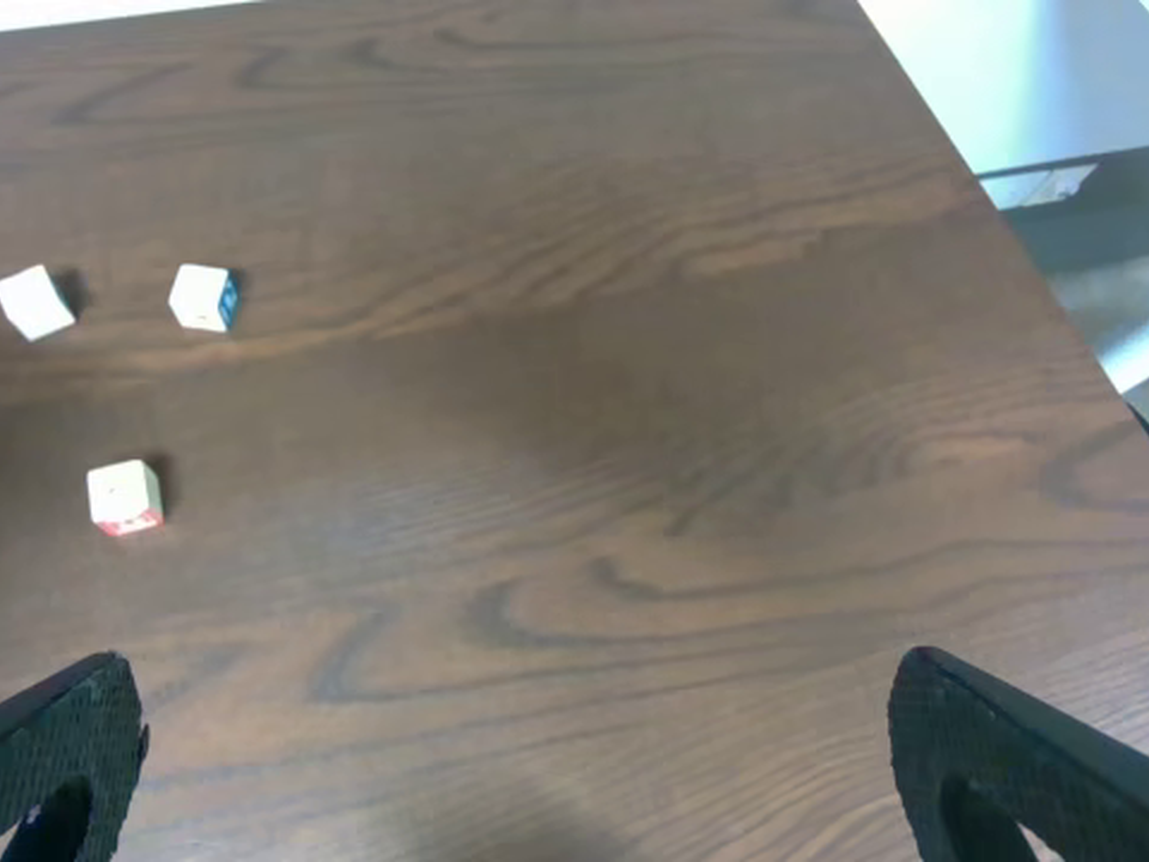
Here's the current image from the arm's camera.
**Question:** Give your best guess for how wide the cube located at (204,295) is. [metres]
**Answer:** 0.041 m

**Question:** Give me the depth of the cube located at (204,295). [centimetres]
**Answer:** 49.2 cm

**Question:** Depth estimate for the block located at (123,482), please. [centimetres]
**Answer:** 43.6 cm

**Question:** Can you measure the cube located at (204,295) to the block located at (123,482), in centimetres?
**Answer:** 13.0 cm

